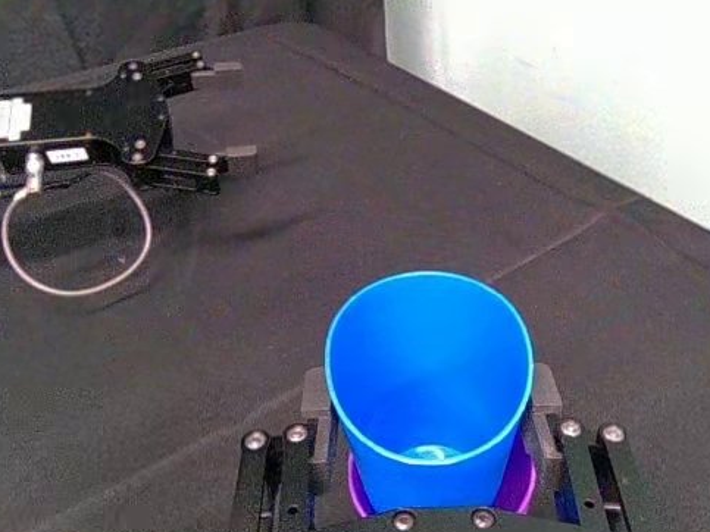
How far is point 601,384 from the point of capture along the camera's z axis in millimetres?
310

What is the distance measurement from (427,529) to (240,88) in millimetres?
609

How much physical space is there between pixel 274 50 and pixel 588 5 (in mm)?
408

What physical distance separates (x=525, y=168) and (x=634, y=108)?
347 millimetres

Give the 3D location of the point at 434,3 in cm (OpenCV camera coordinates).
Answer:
(13.9, -45.9, 101.2)

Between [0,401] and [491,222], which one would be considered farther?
[491,222]

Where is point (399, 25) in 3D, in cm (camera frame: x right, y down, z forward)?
(8.8, -47.2, 114.1)

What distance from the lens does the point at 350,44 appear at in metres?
0.742

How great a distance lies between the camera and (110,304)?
0.397 meters

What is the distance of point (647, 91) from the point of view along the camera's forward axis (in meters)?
0.702

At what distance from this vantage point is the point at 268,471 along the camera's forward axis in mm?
158

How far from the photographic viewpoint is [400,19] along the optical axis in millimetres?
1126

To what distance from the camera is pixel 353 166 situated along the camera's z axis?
51.0cm

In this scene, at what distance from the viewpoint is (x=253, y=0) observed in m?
0.797

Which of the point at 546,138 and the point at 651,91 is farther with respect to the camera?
the point at 546,138

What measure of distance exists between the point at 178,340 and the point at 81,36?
0.522 m

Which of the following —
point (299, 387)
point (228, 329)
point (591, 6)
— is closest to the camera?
point (299, 387)

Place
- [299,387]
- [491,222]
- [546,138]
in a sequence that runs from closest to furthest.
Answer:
[299,387]
[491,222]
[546,138]

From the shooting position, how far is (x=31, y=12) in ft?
2.234

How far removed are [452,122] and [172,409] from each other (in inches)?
14.76

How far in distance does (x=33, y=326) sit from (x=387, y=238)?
0.244 metres

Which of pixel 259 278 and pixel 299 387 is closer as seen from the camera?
pixel 299 387

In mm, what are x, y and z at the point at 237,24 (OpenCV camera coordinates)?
(-158, -328, 800)
